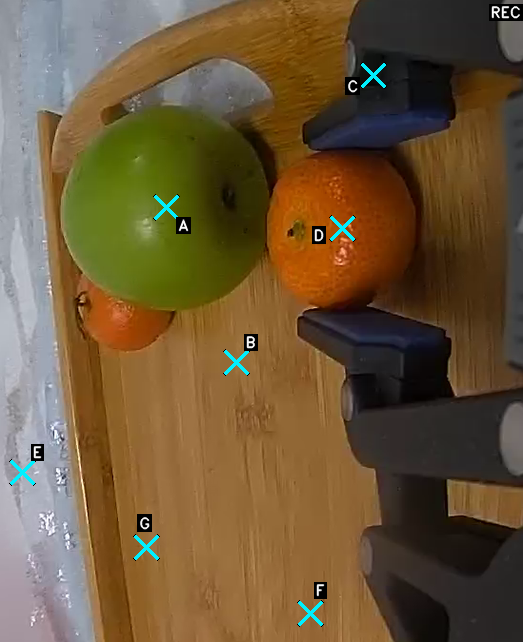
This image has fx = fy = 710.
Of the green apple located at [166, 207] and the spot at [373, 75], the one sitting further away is the green apple located at [166, 207].
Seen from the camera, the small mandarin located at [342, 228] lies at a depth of 0.133 meters.
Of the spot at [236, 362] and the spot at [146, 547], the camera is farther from the spot at [146, 547].
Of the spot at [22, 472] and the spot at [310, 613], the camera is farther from the spot at [22, 472].
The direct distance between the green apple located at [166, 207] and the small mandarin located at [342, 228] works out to 0.057 meters.
